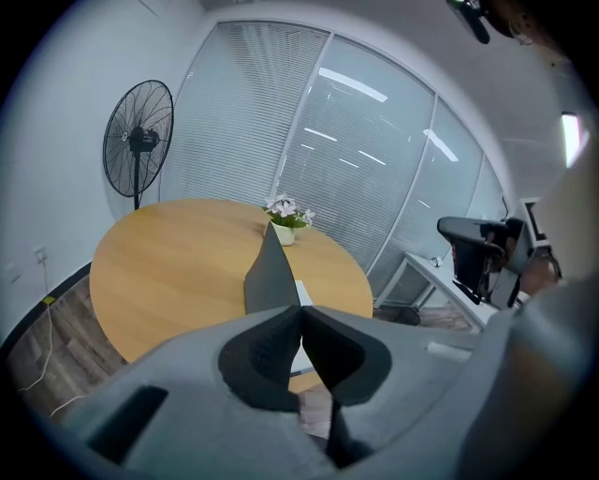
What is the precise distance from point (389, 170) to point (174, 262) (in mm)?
1374

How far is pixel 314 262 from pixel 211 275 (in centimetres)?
33.3

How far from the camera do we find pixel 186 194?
38.52 inches

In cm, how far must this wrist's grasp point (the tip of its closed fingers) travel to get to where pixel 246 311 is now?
19.0

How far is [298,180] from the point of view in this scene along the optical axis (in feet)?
3.275

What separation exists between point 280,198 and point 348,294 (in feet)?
1.318

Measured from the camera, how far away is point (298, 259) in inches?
19.23

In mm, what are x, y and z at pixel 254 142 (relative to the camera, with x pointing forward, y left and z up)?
(875, 322, 661)

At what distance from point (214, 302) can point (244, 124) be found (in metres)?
1.117

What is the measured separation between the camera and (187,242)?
347mm

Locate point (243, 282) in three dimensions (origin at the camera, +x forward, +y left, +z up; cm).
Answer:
(30.4, 12.8, -10.8)

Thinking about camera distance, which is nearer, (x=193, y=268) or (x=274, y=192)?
(x=193, y=268)

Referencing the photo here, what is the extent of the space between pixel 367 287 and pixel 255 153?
1.053 meters

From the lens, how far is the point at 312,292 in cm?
35.2

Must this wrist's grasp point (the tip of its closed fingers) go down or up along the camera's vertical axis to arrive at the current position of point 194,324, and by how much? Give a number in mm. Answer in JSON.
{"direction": "down", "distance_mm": 90}

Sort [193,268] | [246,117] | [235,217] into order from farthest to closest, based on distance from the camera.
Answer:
[246,117], [235,217], [193,268]

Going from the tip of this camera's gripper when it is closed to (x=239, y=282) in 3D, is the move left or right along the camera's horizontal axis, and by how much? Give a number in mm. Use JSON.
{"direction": "left", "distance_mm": 145}

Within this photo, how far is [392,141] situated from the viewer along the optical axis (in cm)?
87.3

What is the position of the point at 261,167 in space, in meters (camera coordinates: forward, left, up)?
(0.945, 0.273, 0.496)

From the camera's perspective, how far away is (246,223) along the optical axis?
2.018 ft

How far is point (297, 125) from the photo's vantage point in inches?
33.13

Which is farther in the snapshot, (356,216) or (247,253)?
(356,216)

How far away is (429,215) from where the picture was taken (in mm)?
1106

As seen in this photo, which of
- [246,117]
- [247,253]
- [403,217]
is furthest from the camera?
[403,217]

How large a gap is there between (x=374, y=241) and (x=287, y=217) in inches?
40.20

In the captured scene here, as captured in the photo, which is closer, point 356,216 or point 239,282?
point 239,282

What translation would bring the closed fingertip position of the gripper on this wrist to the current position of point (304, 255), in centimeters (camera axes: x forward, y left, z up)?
(41.9, -1.2, -2.1)
